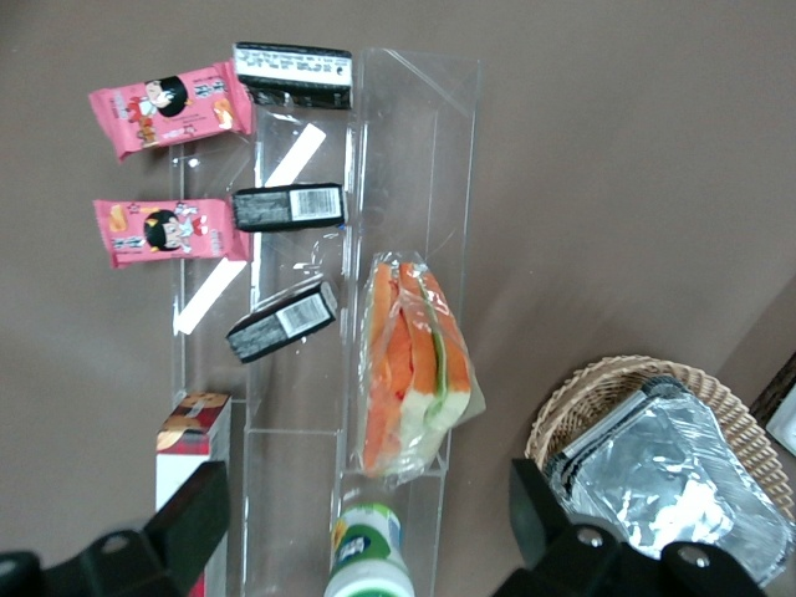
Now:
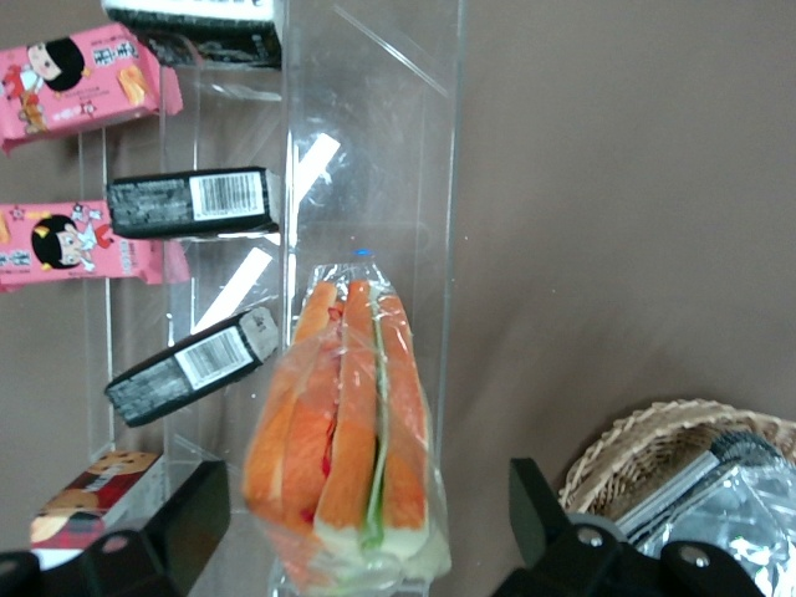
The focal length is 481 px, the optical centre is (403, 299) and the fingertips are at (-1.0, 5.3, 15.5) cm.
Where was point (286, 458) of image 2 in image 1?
[390, 362]
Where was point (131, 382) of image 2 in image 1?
[245, 331]
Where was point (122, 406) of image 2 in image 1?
[238, 348]
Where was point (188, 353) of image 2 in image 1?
[285, 312]
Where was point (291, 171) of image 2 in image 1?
[353, 184]
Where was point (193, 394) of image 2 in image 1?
[286, 341]
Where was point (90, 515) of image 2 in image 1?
[197, 431]
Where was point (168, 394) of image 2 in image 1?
[270, 340]
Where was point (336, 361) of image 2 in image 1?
[405, 312]
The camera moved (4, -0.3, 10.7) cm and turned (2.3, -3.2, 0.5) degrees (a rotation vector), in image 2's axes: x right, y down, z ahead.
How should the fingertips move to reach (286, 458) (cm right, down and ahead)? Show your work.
Same point in image 1: (390, 362)
Lens distortion: small
Without the rotation = (390, 362) rotated by (-2.3, 3.2, -0.5) degrees = (418, 382)
Parallax in x = 418 - 286 = 132 px
Pixels from centre = 418 - 403 = 15 px
Depth = (focal length * move right - pixels from centre * move ahead) / parallax = (481 * 4 - 15 * 10.7) / 132 = (1924 - 160.5) / 132 = 1763.5 / 132 = 13.4 cm
Right of the camera = (x - centre x) * depth / focal length = (286 - 403) * 13.4 / 481 = -3.3 cm
Down from the camera = (y - centre y) * depth / focal length = (458 - 299) * 13.4 / 481 = 4.4 cm
Offset = (right, down, depth) - fingertips = (-3.3, 4.4, 13.4) - (-1.0, 5.3, 15.5) = (-2.3, -0.9, -2.1) cm
Would the fingertips close on that exact spot? maybe
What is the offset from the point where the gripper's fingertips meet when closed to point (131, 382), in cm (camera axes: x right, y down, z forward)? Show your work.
Same point in image 1: (245, 331)
Lens distortion: small
Without the rotation = (245, 331) rotated by (-2.3, 3.2, -0.5) degrees = (274, 351)
Parallax in x = 274 - 131 = 143 px
Pixels from centre = 274 - 403 = -129 px
Depth = (focal length * move right - pixels from centre * move ahead) / parallax = (481 * 4 - (-129) * 10.7) / 143 = (1924 - (-1380.3)) / 143 = 3304.3 / 143 = 23.1 cm
Right of the camera = (x - centre x) * depth / focal length = (131 - 403) * 23.1 / 481 = -13.1 cm
Down from the camera = (y - centre y) * depth / focal length = (382 - 299) * 23.1 / 481 = 4.0 cm
Offset = (right, down, depth) - fingertips = (-13.1, 4.0, 23.1) - (-1.0, 5.3, 15.5) = (-12.1, -1.3, 7.6) cm
Would the fingertips close on that exact spot? no
